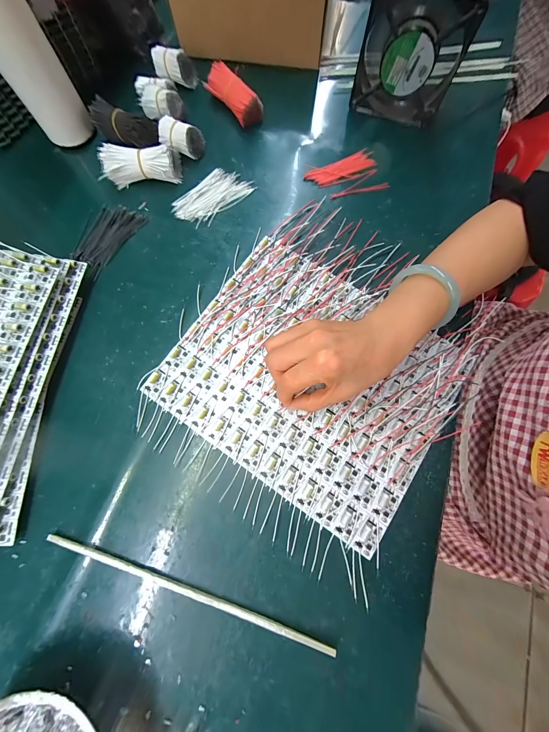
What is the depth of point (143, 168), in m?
0.33
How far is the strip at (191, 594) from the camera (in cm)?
24.7
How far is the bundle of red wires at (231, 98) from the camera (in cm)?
37.4
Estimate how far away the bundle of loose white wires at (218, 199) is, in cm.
35.4
